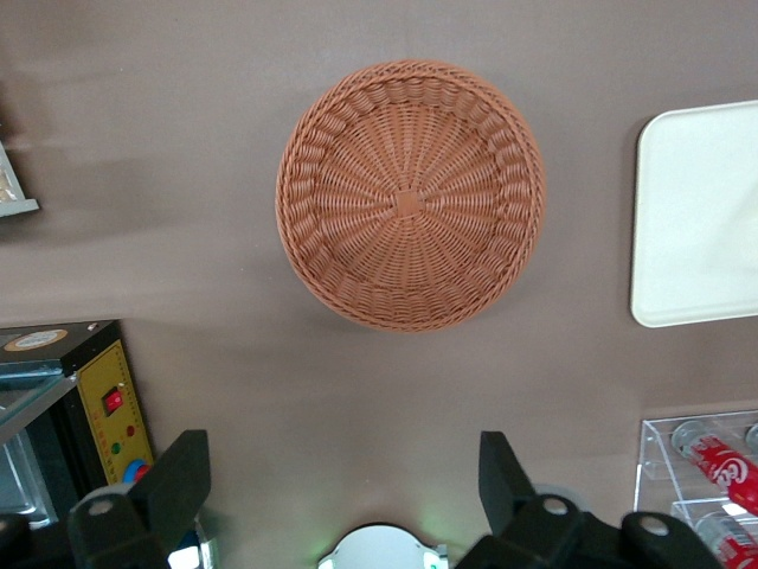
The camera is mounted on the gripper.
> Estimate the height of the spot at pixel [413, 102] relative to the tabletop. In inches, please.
0.7 in
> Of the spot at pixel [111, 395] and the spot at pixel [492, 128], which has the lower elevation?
the spot at pixel [492, 128]
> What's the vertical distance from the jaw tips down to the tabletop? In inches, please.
16.5 in
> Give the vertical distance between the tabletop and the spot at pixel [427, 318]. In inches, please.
1.9 in
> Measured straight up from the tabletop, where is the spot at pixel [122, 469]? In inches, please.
3.0 in
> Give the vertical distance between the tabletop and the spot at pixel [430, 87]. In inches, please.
1.7 in
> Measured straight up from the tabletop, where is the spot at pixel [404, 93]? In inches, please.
1.3 in
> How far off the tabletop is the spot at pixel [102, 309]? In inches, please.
0.0 in
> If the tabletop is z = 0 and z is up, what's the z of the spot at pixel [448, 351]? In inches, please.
0.0 in
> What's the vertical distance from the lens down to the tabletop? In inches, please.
22.0 in
